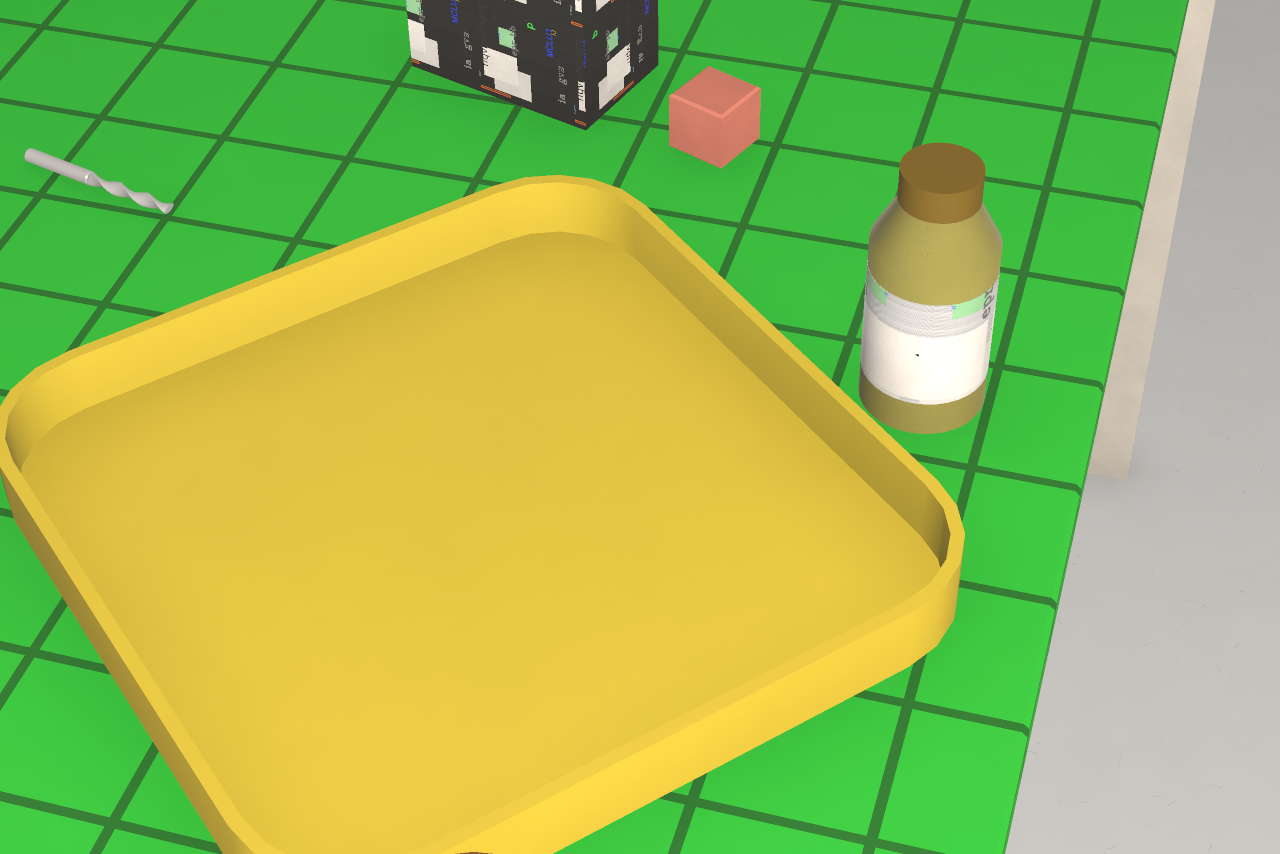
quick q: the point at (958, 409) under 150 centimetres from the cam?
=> Yes.
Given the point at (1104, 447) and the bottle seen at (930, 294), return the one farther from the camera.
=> The point at (1104, 447).
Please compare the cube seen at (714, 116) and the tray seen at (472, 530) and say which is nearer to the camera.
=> The tray.
